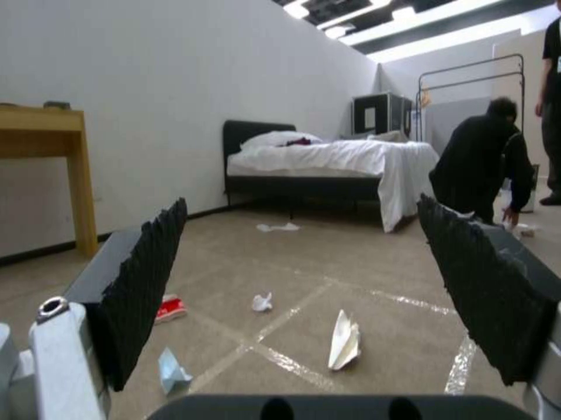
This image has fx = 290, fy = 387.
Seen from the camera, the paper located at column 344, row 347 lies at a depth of 0.91 m.
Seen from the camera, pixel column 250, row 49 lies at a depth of 3.74 m.
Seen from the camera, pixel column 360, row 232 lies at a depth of 2.30 m.
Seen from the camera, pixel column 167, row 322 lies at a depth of 1.18 m.
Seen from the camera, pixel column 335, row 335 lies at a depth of 0.97 m.
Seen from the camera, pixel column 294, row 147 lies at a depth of 2.85 m.
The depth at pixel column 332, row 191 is 2.60 m.
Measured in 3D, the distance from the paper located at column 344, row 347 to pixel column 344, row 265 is 0.77 m.
